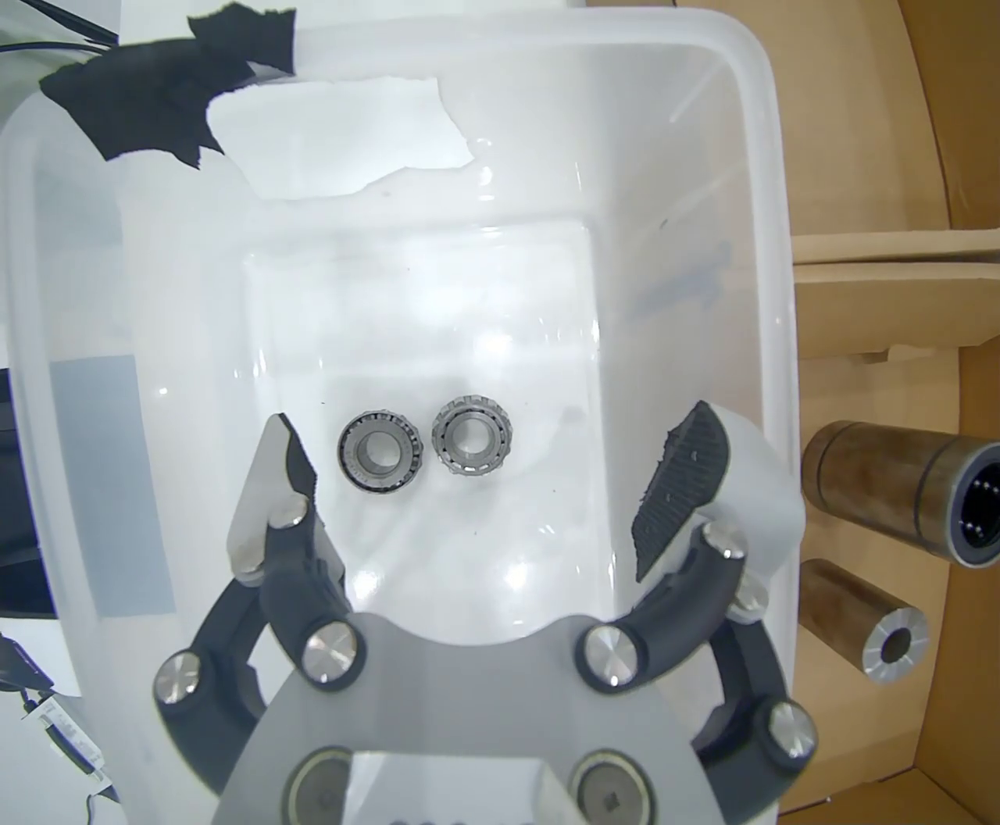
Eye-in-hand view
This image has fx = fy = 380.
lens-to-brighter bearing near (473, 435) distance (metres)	0.177
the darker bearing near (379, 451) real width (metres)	0.037
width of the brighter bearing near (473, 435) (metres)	0.036
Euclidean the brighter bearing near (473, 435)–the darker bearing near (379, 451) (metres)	0.045
